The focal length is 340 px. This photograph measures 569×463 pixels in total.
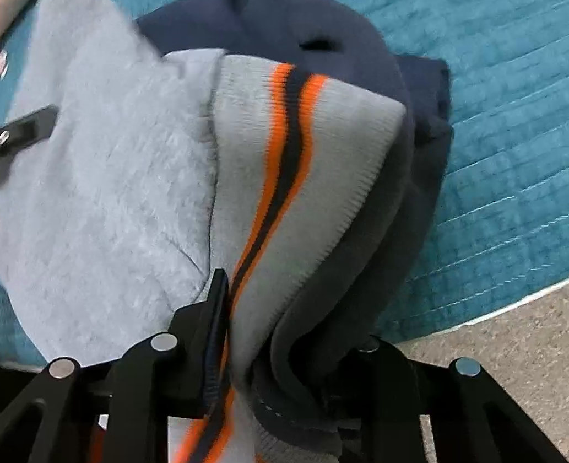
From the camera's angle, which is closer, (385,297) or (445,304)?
(385,297)

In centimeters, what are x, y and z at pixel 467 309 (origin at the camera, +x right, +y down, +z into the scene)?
(9.3, 4.1, 15.2)

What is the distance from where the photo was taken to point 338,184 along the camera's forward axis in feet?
0.312

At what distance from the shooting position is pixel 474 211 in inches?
5.91

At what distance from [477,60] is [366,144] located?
0.374ft

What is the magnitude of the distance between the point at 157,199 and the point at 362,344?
0.113 m

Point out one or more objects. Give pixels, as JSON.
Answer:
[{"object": "bulky jacket", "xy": [316, 177]}]

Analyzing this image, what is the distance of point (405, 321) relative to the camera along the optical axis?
0.166m

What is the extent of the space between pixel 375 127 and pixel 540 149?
11.1cm

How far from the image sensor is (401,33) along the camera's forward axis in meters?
0.160

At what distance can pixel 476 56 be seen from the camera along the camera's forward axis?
0.143 m

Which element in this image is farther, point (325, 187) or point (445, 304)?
point (445, 304)

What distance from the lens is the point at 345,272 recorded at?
0.093 metres

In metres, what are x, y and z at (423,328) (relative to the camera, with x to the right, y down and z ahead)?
(0.072, 0.051, 0.162)

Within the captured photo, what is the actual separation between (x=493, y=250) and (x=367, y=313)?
9.9 cm

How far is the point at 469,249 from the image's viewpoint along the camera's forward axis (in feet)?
0.501

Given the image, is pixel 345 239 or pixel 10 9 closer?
pixel 345 239

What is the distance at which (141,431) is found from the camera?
0.054 m
